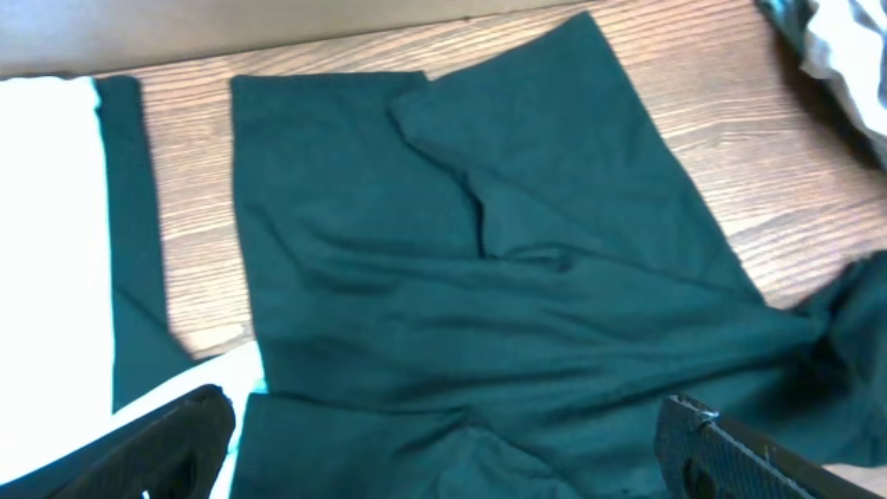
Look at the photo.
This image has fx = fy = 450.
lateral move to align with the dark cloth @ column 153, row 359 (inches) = 9.4 to the left
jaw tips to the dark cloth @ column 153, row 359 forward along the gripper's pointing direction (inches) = 8.5
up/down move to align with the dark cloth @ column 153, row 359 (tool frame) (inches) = 6.6 down
